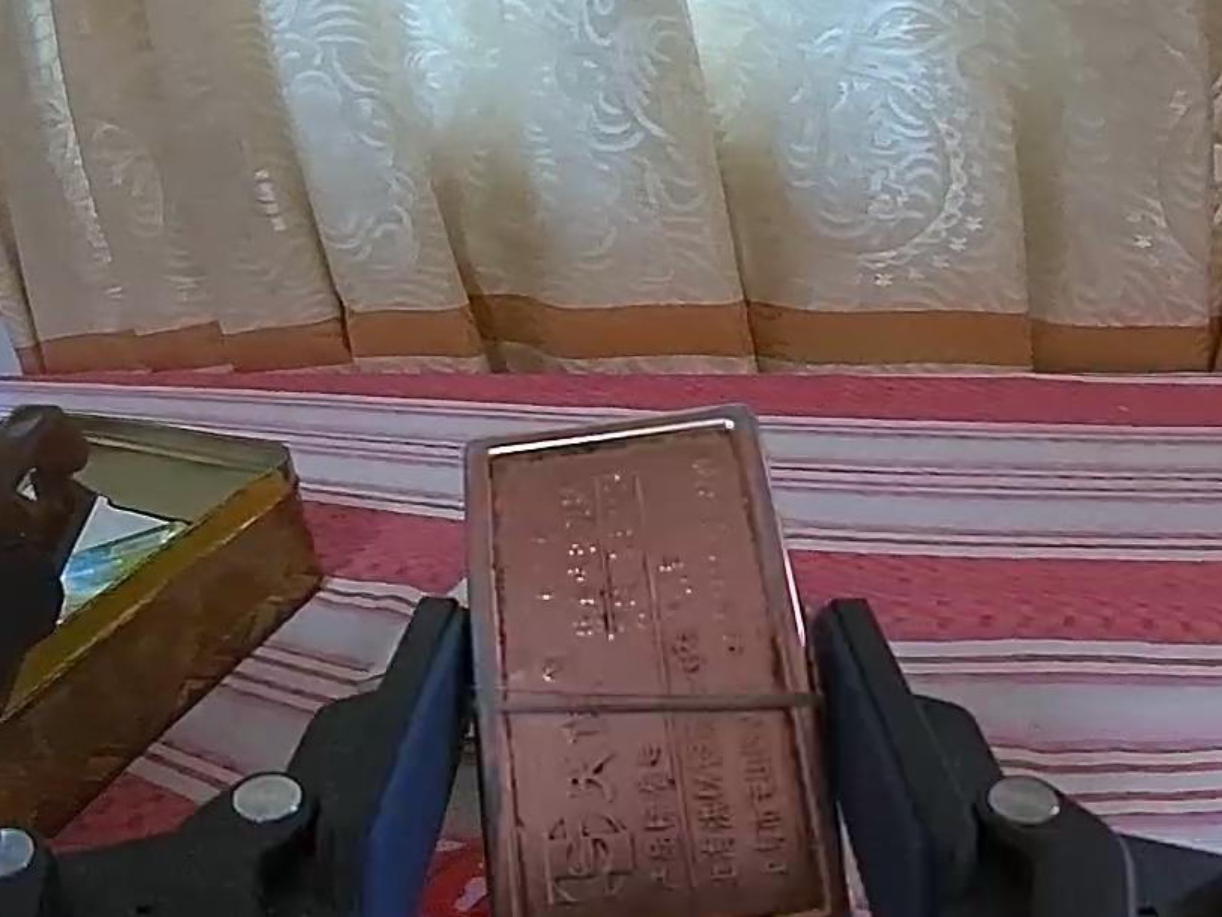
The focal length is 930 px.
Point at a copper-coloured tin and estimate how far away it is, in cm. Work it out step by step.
Pixel: (651, 672)
Edge pixels: (477, 716), (808, 674)
Size in the image = sqrt((808 - 477)^2 + (716 - 674)^2) = 334 px
True size ≈ 4.0 cm
Distance from the camera = focal length * true size / size in the image = 930 * 4.0 / 334 = 11.1 cm
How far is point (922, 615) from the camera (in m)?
0.28
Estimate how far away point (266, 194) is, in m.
0.52
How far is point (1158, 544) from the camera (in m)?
0.30
